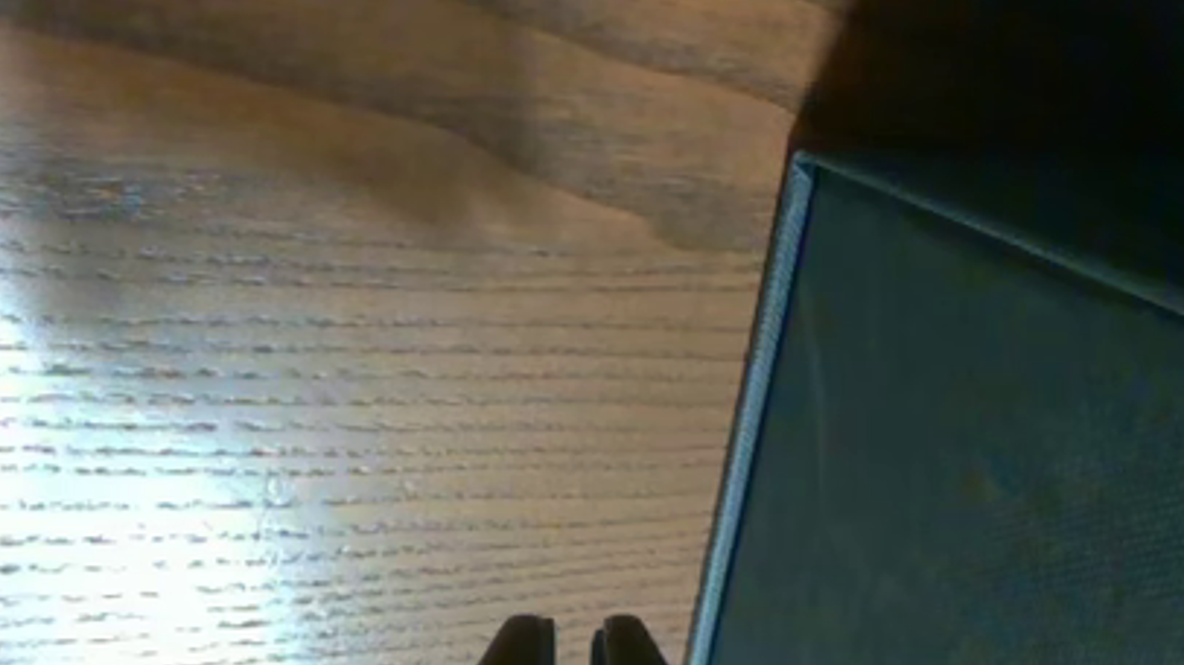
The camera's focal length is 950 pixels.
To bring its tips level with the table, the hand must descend 4.6cm.
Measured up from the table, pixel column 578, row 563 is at 0.0cm.
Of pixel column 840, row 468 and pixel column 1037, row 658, pixel column 1037, row 658 is higher.
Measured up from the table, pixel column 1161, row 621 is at 7.1cm.
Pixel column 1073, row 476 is 5.9cm above the table.
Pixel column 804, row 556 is 2.3cm above the table.
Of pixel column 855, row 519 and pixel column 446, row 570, pixel column 855, row 519 is higher.
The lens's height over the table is 11.2cm.
